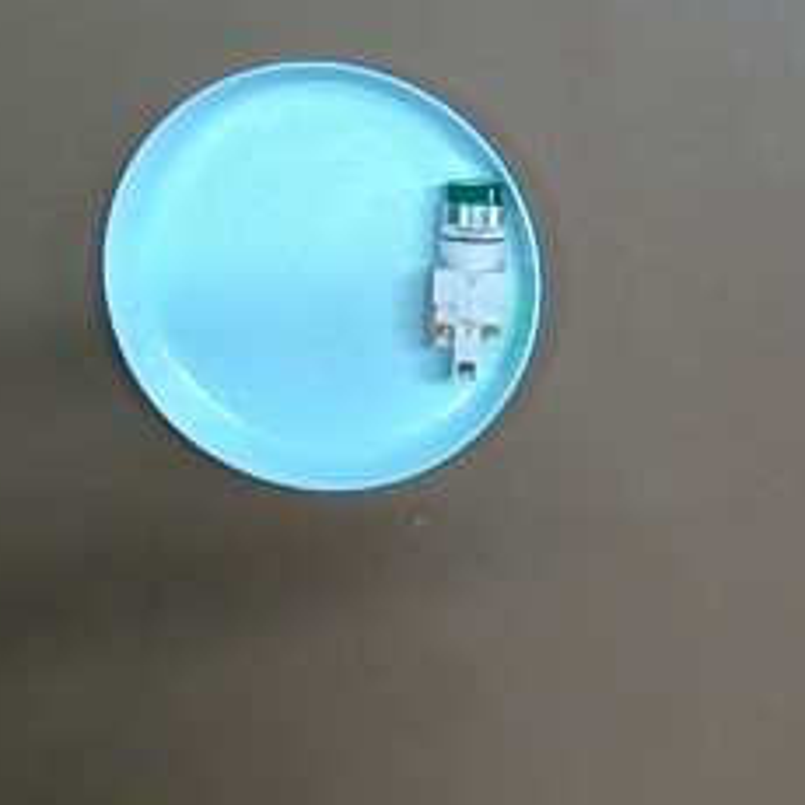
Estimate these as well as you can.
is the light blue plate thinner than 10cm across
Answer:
No
